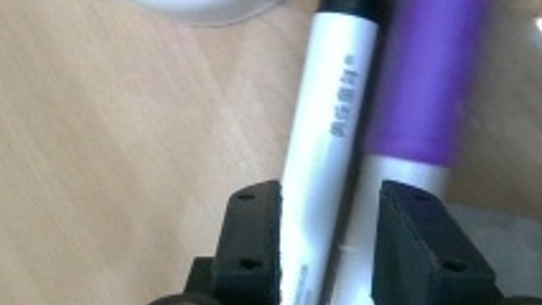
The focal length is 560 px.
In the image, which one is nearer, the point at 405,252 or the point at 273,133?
the point at 405,252

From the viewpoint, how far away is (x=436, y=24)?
0.13 meters

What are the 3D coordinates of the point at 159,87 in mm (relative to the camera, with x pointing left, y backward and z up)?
(32, -163, 19)

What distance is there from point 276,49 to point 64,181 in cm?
8.0

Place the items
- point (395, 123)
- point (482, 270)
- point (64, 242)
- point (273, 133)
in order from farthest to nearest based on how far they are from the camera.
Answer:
point (64, 242) > point (273, 133) > point (395, 123) > point (482, 270)

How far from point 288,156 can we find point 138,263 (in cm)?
6.2

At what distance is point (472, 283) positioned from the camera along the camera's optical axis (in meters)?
0.07

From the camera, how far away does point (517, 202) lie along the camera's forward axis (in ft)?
0.42

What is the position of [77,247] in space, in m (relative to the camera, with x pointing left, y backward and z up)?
(0.061, -0.173, -0.030)

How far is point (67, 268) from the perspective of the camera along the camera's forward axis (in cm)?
17.4

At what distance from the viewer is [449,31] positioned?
0.411 ft

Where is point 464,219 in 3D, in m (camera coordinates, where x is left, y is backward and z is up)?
(-0.047, -0.132, -0.016)

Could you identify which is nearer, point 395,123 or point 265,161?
point 395,123

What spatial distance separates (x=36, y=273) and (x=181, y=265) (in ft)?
0.18

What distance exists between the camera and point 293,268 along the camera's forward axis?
0.13 meters

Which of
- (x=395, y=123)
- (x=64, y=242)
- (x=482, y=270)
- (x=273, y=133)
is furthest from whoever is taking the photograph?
(x=64, y=242)

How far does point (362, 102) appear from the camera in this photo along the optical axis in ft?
0.45

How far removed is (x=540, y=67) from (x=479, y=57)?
0.53 inches

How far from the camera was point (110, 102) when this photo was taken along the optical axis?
16.9 centimetres

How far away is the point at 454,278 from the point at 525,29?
0.08m

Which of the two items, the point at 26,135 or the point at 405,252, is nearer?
the point at 405,252

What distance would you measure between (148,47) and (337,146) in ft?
0.22

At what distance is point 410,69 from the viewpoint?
128mm
